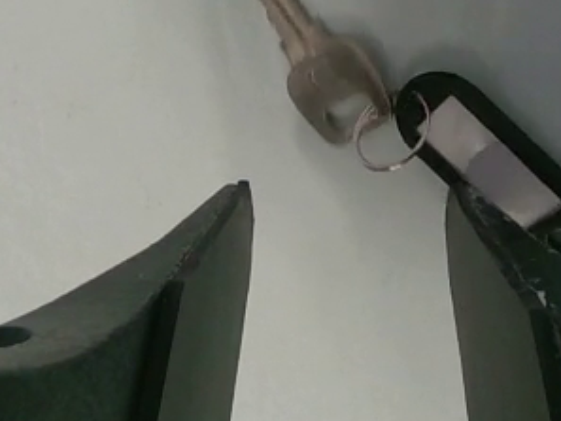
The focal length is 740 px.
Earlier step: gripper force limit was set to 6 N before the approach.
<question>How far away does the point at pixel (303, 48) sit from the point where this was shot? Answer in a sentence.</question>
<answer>From where the picture was taken, the point at pixel (303, 48) is about 6.0 inches away.</answer>
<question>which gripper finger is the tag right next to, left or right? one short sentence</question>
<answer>The tag is right next to the right gripper finger.</answer>
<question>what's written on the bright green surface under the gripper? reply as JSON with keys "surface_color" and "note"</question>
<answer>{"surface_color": "pale grey-white", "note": "The surface isn't bright green, and no writing is visible on it."}</answer>
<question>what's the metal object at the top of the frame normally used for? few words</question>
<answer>Opening a lock</answer>
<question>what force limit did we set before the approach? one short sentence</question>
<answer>The gripper force limit was set to 6 N.</answer>
